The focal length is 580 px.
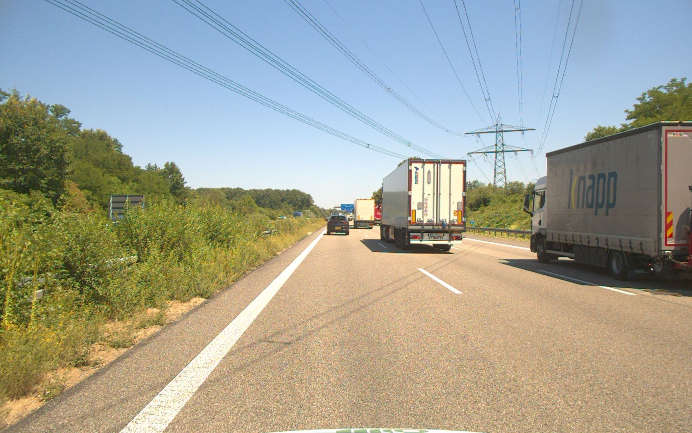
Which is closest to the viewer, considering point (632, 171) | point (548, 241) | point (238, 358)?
point (238, 358)

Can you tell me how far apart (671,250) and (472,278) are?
4501 mm

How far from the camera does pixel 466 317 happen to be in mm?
9020

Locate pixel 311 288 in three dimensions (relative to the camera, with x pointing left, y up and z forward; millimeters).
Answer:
(874, -1544, 12588)

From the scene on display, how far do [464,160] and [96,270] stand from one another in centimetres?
1887

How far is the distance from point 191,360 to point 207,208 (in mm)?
14357

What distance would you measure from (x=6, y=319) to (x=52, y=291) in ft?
6.18

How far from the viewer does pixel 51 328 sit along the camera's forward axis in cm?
544

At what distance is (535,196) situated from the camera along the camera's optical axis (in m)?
21.0

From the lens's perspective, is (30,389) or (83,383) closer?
(30,389)

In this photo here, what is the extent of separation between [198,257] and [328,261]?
8213 millimetres

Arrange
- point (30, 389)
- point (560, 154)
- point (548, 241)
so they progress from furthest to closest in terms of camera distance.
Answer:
point (548, 241) → point (560, 154) → point (30, 389)

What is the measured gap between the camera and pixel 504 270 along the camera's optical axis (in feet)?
56.6

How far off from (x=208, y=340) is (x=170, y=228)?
5.71 meters

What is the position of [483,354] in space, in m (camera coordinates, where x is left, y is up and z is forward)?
(-1.48, -1.51, 6.50)

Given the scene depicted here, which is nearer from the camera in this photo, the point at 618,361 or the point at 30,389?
the point at 30,389

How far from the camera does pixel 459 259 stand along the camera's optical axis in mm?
21686

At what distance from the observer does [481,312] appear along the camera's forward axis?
9.49 metres

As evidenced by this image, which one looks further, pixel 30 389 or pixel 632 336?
pixel 632 336

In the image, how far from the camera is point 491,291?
12.3 metres

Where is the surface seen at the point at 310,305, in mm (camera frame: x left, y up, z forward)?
(716, -1548, 10203)

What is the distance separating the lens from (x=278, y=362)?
612 cm

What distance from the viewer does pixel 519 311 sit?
9629mm
